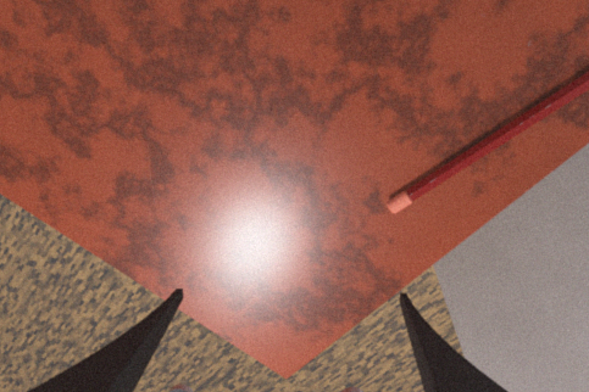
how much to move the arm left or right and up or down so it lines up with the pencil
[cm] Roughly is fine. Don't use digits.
Right twelve centimetres; up four centimetres
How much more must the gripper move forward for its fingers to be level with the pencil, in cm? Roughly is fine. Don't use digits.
Nine centimetres
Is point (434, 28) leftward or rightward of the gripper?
Right
